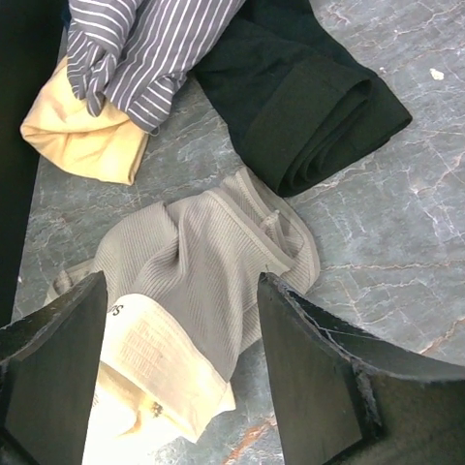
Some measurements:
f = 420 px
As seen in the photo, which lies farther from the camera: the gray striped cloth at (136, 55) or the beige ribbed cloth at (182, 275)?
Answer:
the gray striped cloth
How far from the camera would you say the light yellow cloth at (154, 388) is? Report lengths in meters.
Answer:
roughly 0.185 metres
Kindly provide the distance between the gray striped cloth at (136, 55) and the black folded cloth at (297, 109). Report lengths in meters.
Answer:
roughly 0.109 metres
